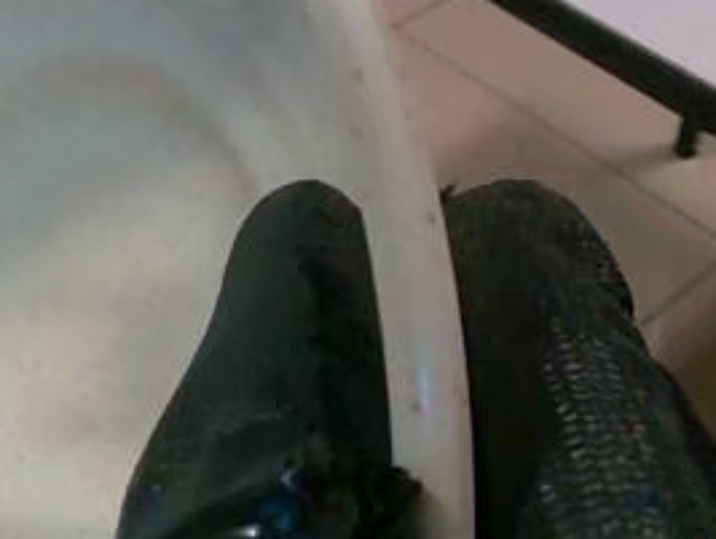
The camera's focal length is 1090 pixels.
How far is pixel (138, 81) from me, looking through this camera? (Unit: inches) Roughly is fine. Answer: Close to 4 inches.
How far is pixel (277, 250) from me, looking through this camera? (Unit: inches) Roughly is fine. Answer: Close to 3 inches.
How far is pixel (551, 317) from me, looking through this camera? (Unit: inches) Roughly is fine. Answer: Close to 3 inches.
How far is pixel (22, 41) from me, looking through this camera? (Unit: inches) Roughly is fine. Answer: Close to 5 inches.
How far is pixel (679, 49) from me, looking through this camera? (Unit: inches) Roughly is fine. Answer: Close to 12 inches.
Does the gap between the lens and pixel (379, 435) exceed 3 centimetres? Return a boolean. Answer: true
